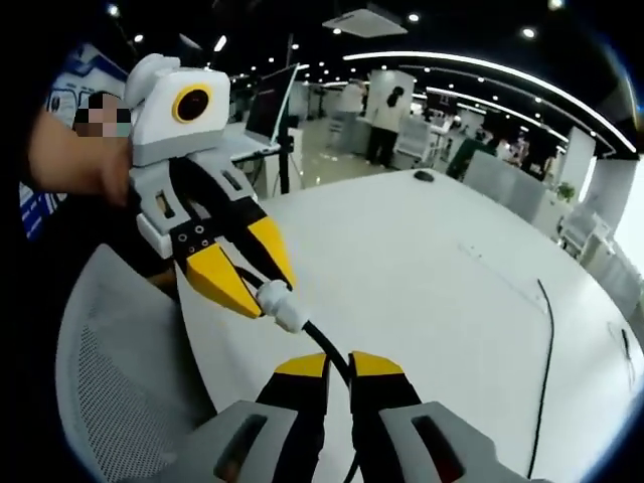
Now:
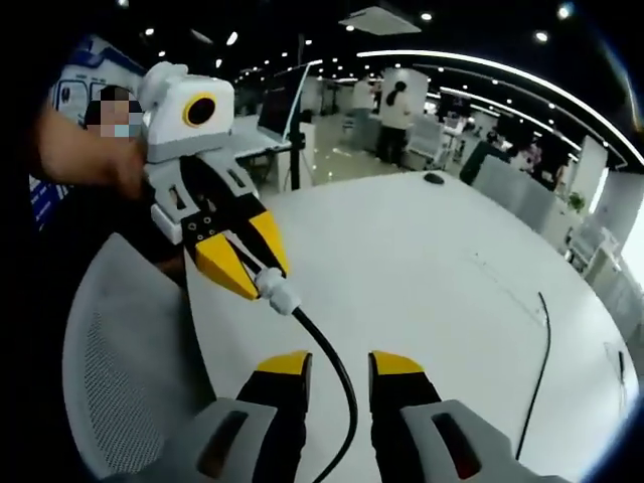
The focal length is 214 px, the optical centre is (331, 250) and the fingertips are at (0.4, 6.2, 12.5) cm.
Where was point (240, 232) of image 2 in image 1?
[238, 242]
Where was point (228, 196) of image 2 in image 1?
[224, 201]
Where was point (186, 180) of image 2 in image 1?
[176, 185]
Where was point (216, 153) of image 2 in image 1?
[210, 154]
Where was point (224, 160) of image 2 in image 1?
[218, 161]
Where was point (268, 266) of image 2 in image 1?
[270, 278]
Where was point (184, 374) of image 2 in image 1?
[181, 389]
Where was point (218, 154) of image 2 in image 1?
[212, 155]
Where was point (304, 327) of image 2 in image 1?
[313, 338]
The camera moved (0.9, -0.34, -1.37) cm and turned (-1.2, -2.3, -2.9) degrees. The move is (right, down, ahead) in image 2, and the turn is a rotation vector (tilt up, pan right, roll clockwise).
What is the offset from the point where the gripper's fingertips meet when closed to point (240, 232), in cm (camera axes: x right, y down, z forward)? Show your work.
Match in image 1: (238, 242)
Lens distortion: small
Corrected for the turn = (238, 242) rotated by (1.2, 2.3, 2.9) degrees = (249, 233)
Parallax in x = 249 - 240 = 9 px, too small to triangulate
Estimated depth: about 14.8 cm
Right of the camera: about -6.7 cm
Down from the camera: about -1.3 cm
Offset = (right, down, depth) - fingertips = (-6.7, -1.3, 14.8) - (0.4, 6.2, 12.5) = (-7.1, -7.5, 2.3) cm
Between the fingers? no
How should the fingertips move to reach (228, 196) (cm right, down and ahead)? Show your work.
Match in image 1: (224, 201)
Lens distortion: too large to triangulate
Estimated depth: about 14.4 cm
Right of the camera: about -7.7 cm
Down from the camera: about -4.0 cm
Offset = (right, down, depth) - fingertips = (-7.7, -4.0, 14.4) - (0.4, 6.2, 12.5) = (-8.1, -10.2, 1.9) cm
Between the fingers? no
